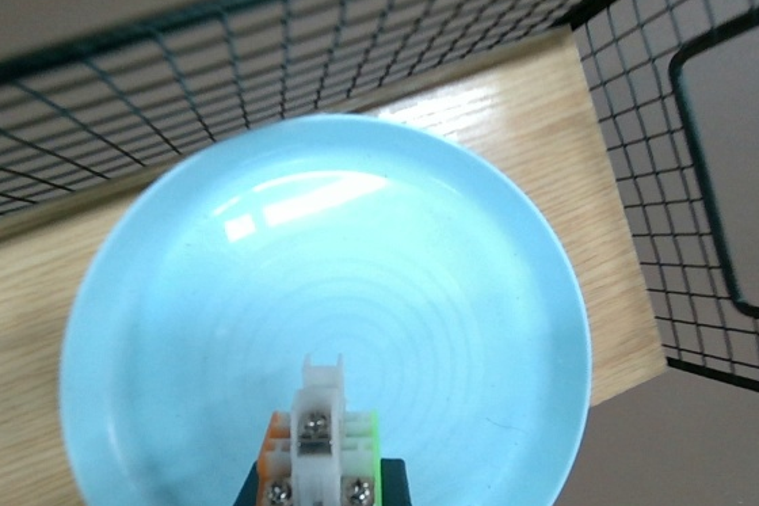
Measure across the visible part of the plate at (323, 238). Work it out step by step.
Real size ≈ 18.7 cm
Edges: (66, 337), (587, 324)
Apparent size = sqrt((587 - 66)^2 + (337 - 324)^2) = 521 px
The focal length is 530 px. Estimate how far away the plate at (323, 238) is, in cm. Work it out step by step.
Distance from the camera = focal length * real size / apparent size = 530 * 18.7 / 521 = 19.0 cm
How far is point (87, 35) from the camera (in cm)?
9.4
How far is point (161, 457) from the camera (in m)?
0.190
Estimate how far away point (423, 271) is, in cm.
20.1
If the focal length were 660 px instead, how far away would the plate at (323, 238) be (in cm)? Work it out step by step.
Distance from the camera = focal length * real size / apparent size = 660 * 18.7 / 521 = 23.7 cm
